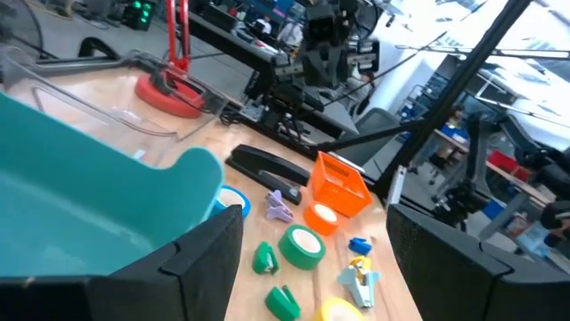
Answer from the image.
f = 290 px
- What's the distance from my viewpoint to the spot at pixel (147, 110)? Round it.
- 0.5 m
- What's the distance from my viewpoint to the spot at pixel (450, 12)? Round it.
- 4.1 m
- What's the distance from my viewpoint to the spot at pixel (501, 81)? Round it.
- 4.6 m
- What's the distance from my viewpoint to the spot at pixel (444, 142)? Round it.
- 5.5 m
